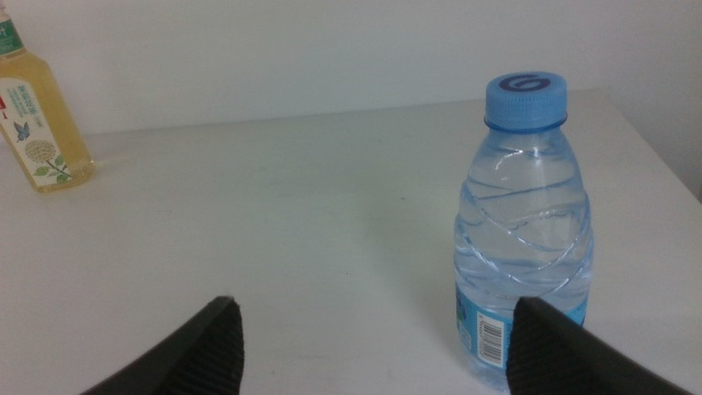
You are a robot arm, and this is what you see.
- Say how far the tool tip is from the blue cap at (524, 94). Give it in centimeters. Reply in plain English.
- Looks like 11.4 cm.
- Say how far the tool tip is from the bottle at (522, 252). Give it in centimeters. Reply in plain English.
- Looks like 11.3 cm.
